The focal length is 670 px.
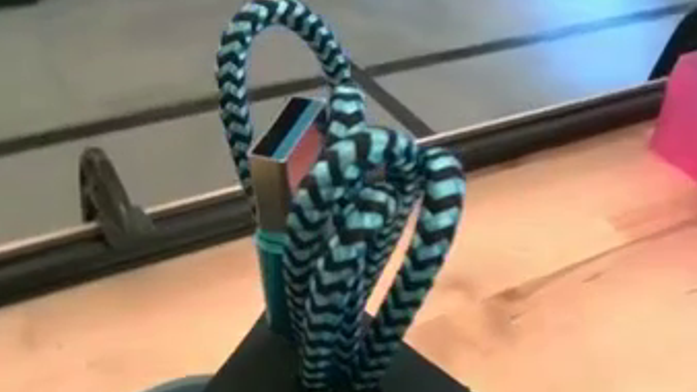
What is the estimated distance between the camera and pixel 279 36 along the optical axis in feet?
8.31

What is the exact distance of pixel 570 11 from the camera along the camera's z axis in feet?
10.12

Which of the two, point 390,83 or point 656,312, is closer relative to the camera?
point 656,312

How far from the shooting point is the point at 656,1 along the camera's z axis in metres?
3.31

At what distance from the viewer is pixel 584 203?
0.47 m

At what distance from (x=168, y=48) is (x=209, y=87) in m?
0.30

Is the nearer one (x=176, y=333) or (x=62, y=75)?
(x=176, y=333)

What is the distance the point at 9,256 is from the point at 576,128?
1.325 feet

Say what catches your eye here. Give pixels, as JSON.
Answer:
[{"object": "teal-and-black braided USB cable", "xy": [337, 221]}, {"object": "folded strands", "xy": [314, 333]}]

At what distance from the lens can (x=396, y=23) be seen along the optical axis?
277.2 centimetres

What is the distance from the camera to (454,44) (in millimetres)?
2681

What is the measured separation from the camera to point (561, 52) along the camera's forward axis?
9.027 feet

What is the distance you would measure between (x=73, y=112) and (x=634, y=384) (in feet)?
6.29

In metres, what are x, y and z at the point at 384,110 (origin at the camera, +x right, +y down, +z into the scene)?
(0.106, -0.274, 2.205)

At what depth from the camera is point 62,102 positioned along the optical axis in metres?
1.99

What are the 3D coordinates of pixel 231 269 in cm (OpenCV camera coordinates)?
(-6.6, 4.1, 36.7)

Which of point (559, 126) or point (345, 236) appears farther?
point (559, 126)

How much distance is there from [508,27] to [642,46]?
537 millimetres
